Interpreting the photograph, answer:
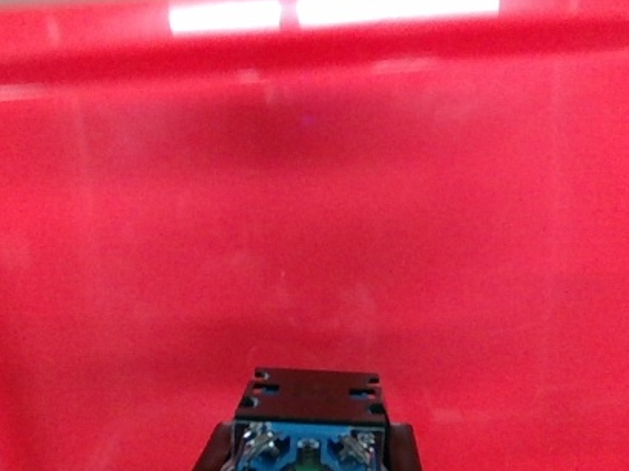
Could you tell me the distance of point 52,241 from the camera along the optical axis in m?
0.220

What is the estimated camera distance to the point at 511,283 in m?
0.226

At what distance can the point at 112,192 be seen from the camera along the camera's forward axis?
215 mm

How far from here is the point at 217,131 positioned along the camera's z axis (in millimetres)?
209

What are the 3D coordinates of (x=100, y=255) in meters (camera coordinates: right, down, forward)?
(-0.078, 0.007, 0.222)

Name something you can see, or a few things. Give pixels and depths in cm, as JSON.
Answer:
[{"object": "dark-bodied button", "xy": [310, 464], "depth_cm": 12.7}]

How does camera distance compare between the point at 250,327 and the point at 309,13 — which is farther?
the point at 250,327

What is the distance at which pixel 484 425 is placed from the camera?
0.799 ft

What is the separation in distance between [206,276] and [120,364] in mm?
50

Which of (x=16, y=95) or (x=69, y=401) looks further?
(x=69, y=401)

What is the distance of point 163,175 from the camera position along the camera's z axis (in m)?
0.214

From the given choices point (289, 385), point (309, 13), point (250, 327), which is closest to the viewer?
point (289, 385)

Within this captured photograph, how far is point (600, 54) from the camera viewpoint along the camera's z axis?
20.1 centimetres

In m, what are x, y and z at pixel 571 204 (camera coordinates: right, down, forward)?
(0.097, -0.012, 0.218)

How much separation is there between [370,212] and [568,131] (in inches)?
3.06

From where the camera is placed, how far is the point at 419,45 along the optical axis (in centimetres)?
19.3

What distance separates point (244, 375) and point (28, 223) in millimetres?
97

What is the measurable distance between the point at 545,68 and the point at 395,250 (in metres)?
0.084
